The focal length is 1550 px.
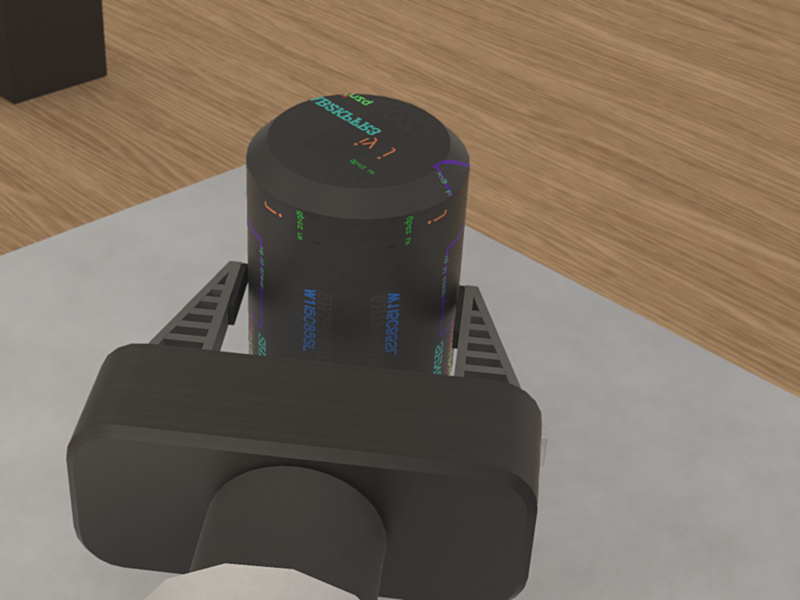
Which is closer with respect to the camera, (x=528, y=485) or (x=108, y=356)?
(x=528, y=485)

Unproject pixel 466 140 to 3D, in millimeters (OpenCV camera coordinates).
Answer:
(121, -292, 2830)

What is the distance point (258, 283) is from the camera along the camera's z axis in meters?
0.458

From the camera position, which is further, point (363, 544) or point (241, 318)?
point (241, 318)

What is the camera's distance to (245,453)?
0.378m

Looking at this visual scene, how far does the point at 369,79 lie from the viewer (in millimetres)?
3048

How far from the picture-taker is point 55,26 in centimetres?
288.2

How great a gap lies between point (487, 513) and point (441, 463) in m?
0.018

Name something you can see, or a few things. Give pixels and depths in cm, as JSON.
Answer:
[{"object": "jar", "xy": [355, 234], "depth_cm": 42.7}]

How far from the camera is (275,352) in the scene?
464 mm

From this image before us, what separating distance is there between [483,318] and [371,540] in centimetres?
10.4

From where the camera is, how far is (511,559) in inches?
15.33

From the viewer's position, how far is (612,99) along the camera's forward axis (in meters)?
3.006

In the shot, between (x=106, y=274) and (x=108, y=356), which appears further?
(x=106, y=274)

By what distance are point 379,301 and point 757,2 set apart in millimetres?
3218

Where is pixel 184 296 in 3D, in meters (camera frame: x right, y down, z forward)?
(-0.095, -0.002, 0.685)

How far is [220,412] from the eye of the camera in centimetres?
38.6

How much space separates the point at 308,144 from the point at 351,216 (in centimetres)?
3.1
